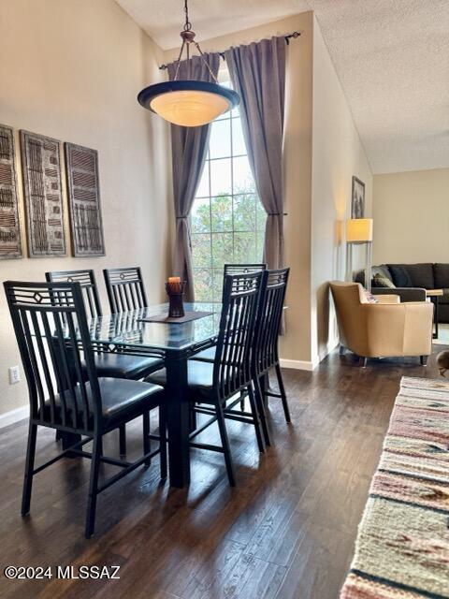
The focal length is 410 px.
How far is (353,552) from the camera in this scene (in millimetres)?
1598

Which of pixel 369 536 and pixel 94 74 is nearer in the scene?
pixel 369 536

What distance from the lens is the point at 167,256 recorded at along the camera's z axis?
15.4 ft

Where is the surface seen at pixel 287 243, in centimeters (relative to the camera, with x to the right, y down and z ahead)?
(62, -54, 400)

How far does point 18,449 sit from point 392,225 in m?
7.41

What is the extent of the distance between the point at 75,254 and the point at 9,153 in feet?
2.91

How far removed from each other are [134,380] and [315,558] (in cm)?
129

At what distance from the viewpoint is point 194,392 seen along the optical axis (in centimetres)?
214

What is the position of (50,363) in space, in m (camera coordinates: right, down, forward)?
(-1.41, 0.52, 3.31)

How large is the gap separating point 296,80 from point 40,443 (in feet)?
12.1

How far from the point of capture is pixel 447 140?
6.38 meters

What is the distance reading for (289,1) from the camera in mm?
3568

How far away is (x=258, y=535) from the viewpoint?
1.72 m

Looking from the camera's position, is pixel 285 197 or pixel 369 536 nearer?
pixel 369 536

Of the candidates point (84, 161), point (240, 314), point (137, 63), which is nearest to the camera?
point (240, 314)

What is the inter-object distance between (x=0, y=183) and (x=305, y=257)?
2.61 m

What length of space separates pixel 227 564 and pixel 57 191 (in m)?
2.86

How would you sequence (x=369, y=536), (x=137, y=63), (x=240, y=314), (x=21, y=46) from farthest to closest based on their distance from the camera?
(x=137, y=63), (x=21, y=46), (x=240, y=314), (x=369, y=536)

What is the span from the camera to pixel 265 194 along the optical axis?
3986mm

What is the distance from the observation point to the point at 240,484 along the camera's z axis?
2.10m

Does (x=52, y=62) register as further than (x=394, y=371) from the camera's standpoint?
No

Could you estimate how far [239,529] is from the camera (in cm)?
176

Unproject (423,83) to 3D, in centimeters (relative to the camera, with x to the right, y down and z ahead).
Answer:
(235, -255, 484)
